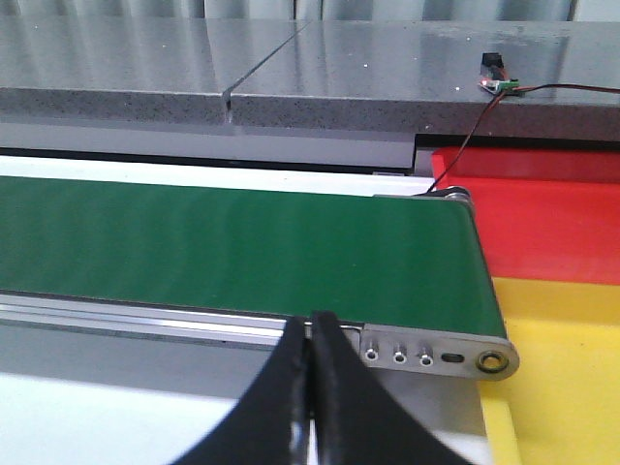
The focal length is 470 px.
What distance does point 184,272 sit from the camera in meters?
0.298

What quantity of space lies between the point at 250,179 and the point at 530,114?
1.035 ft

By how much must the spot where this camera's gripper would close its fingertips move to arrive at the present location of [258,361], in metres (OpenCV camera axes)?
(-0.038, 0.063, 0.205)

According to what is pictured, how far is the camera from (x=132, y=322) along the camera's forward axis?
0.905ft

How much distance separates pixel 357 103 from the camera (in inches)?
20.72

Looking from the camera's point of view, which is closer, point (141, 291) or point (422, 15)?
point (141, 291)

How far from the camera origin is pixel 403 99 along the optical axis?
1.704 feet

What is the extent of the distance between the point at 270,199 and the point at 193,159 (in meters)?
0.271

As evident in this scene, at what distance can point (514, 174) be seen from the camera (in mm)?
540

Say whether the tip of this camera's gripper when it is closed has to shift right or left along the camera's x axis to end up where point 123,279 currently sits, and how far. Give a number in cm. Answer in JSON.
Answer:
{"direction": "left", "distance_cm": 11.7}

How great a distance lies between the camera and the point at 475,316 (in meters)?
0.256

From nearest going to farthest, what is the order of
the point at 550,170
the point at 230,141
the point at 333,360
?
the point at 333,360 < the point at 550,170 < the point at 230,141

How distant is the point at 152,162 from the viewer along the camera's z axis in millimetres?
624

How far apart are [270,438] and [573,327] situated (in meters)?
0.333

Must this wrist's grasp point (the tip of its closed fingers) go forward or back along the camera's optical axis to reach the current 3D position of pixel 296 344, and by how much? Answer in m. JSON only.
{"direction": "back", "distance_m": 0.021}

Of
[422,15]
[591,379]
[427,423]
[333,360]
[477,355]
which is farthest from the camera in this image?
[422,15]

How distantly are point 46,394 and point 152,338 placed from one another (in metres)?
0.081

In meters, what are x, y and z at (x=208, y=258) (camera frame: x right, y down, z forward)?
(-0.068, 0.023, 0.311)

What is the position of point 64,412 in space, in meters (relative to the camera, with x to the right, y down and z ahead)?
(-0.152, 0.116, 0.292)

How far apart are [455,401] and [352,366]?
23.3 centimetres

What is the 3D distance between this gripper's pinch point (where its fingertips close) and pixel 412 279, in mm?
179

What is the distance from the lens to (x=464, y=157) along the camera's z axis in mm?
541

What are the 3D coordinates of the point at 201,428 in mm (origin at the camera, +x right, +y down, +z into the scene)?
(-65, 121, 281)

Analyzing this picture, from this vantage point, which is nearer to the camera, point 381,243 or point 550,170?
point 381,243

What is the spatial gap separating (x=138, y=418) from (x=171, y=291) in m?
0.080

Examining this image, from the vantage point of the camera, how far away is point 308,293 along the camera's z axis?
279 mm

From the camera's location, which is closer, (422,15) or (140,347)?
(140,347)
